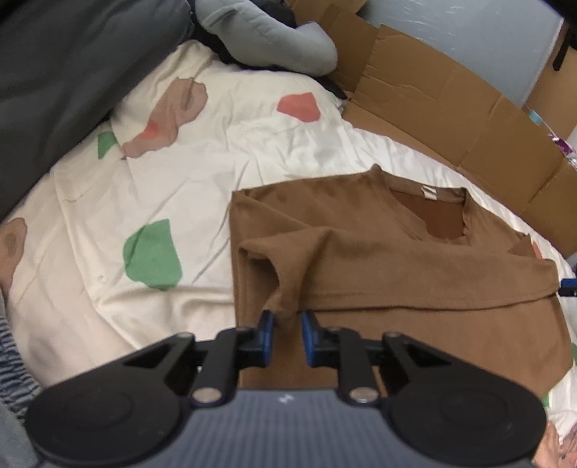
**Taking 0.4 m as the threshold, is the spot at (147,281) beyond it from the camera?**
no

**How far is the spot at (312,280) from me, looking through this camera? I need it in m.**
0.216 m

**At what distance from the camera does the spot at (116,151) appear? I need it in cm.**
25.5 cm

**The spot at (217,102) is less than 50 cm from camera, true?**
yes

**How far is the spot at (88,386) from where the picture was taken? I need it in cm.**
4.7 cm

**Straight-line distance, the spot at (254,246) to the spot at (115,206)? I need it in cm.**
14.8 cm

